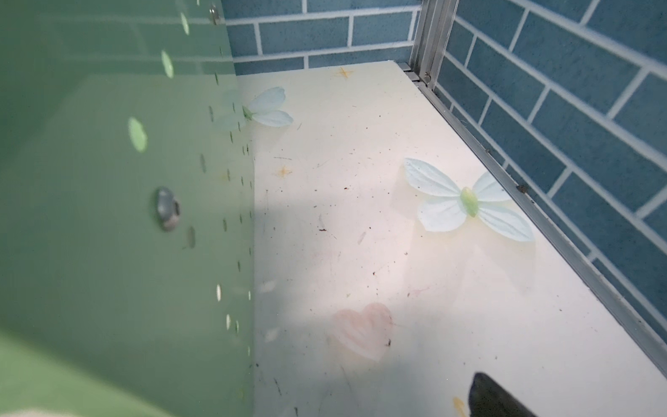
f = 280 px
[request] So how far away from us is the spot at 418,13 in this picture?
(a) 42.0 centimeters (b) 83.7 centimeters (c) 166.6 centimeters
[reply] (a)
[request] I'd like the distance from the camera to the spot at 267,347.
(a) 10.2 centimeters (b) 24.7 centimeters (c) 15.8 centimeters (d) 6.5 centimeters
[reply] (c)
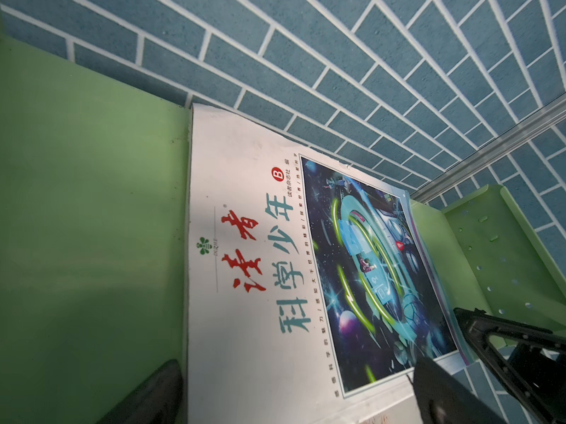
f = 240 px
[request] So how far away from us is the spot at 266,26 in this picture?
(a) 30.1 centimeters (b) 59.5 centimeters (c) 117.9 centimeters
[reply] (a)
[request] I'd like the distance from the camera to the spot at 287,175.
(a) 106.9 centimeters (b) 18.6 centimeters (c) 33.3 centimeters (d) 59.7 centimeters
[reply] (b)
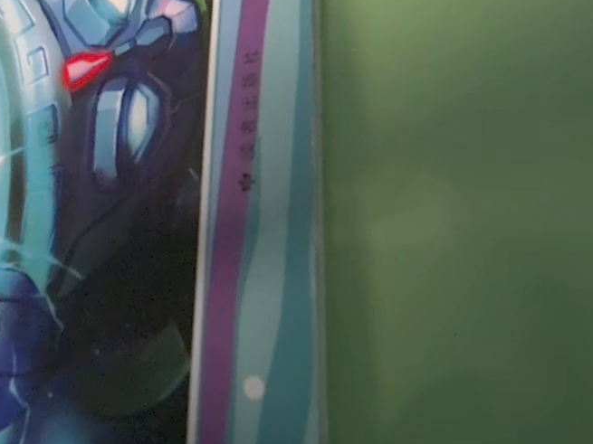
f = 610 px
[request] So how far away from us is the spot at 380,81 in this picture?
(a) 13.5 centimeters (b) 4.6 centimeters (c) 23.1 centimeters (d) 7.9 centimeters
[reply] (a)
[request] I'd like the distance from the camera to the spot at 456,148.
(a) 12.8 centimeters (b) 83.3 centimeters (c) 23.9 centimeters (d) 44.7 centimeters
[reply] (a)
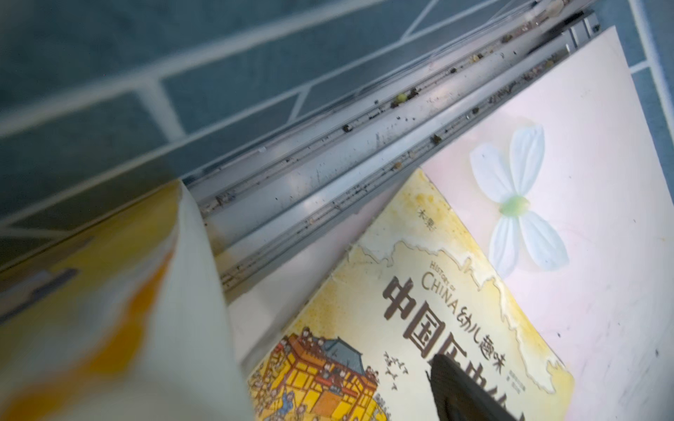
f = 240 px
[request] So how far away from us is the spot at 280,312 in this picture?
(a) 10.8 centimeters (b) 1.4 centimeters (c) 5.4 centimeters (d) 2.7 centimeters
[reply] (a)
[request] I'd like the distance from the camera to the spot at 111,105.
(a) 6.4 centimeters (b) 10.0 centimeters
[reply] (a)
